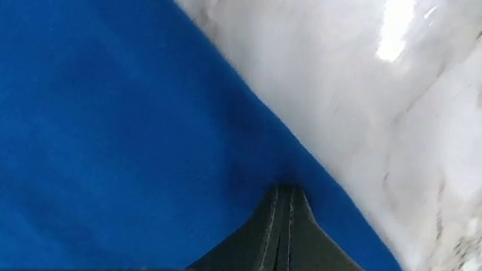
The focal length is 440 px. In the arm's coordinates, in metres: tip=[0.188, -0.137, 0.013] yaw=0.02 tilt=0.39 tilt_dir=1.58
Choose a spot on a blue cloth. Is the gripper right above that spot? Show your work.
Blue cloth: at (105, 143)
Spot straight below the gripper: (286, 191)
Error right in the picture: about -0.058 m
Error up in the picture: about 0.020 m
Picture right, in the arm's axes = (cos(yaw), sin(yaw)) = (cos(0.02), sin(0.02)) = (1.000, 0.020)
Picture up, in the arm's axes = (-sin(yaw), cos(yaw)) = (-0.020, 1.000)
Move = error right * picture right + error up * picture up = -0.058 * (1.000, 0.020) + 0.020 * (-0.020, 1.000) = (-0.058, 0.019) m
Target = tip + move = (0.188, -0.137) + (-0.058, 0.019) = (0.130, -0.118) m
Length of the move = sqrt((-0.058)^2 + 0.019^2) = 0.061 m
Lined up (within 0.02 m)? 0.061 >= 0.02, so no
